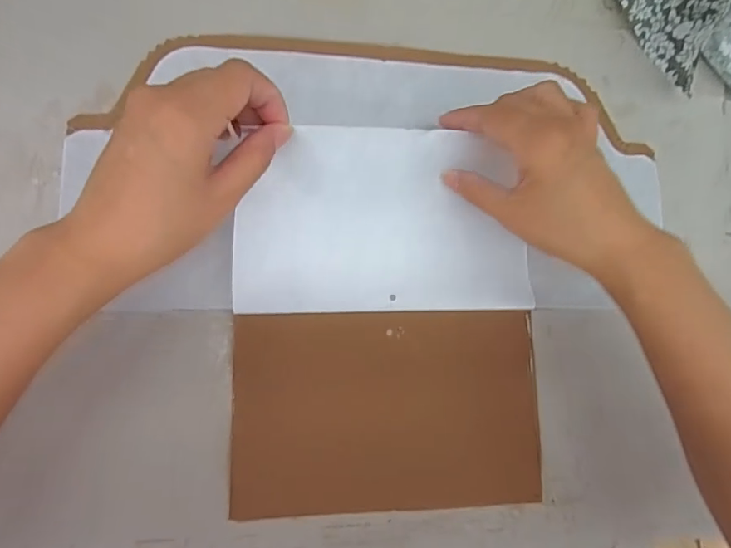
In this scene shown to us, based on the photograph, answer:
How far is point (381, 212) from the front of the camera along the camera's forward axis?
12.45 inches

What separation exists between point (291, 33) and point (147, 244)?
0.681 feet

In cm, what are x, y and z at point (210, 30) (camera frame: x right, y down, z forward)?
(-10.7, -16.8, 33.8)

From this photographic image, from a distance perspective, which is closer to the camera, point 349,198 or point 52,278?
point 52,278

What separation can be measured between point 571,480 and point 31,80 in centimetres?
44.4

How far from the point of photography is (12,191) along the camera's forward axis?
308 mm

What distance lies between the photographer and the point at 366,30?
1.169 ft

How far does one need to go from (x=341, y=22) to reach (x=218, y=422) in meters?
0.29

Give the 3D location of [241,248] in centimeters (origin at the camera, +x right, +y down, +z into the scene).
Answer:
(-7.5, -1.5, 29.8)

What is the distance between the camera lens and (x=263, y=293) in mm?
311

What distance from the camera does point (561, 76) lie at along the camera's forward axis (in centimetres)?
37.1

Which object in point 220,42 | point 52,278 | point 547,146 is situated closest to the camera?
point 52,278

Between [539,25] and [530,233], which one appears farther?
[539,25]

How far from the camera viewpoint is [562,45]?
0.38 m

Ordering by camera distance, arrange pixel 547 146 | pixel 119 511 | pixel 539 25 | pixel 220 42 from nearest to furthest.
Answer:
pixel 547 146 < pixel 119 511 < pixel 220 42 < pixel 539 25

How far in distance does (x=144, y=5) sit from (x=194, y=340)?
227 mm

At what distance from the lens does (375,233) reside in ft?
1.05

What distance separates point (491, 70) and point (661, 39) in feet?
0.46

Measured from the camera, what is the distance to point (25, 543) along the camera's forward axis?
11.37 inches

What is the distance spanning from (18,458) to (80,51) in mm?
259

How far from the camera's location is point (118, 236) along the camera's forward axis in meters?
0.21

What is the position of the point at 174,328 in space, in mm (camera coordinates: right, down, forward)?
(-124, 35, 317)
